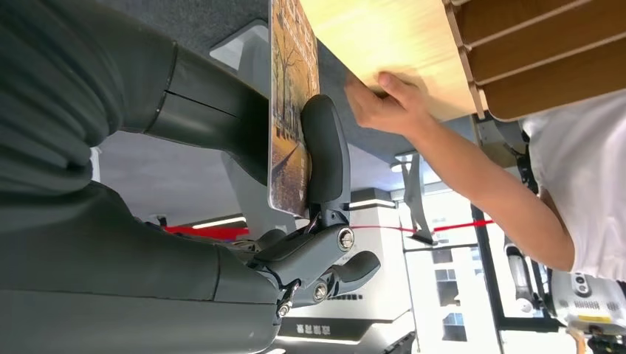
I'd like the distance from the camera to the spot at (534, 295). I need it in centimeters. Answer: About 170.6 cm
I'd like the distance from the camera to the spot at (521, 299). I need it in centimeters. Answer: About 172.6 cm
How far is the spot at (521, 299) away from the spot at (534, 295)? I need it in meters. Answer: About 0.070 m
